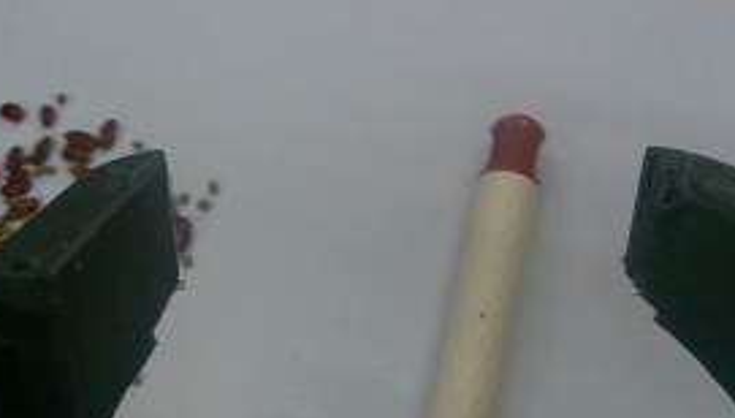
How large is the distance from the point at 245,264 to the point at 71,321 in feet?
0.571

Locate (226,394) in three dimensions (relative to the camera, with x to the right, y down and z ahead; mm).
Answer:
(-51, 67, 215)

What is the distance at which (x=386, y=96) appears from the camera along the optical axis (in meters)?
0.275

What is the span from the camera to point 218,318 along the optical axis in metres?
0.230

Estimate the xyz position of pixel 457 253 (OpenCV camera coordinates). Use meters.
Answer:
(0.035, 0.017, 0.232)

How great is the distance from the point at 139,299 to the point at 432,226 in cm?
16.5

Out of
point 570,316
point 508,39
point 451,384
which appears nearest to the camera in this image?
point 451,384

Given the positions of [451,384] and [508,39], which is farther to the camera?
[508,39]

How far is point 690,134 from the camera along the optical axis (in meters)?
0.245

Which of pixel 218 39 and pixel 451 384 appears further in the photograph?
pixel 218 39

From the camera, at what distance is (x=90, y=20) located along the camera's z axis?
1.085 ft

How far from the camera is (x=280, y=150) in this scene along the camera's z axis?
267mm

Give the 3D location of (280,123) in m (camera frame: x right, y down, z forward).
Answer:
(-0.041, -0.040, 0.275)

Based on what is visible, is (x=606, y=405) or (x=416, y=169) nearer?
(x=606, y=405)

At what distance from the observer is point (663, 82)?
0.260 meters

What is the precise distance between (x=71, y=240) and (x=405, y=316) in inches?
6.45

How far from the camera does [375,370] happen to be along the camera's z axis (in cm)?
21.3

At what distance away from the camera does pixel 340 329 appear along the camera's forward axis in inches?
8.75

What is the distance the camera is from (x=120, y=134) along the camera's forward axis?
285mm

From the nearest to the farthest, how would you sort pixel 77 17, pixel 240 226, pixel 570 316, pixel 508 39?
pixel 570 316, pixel 240 226, pixel 508 39, pixel 77 17

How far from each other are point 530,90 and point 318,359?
0.493 ft

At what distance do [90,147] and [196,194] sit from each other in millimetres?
65

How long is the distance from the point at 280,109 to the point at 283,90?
12mm
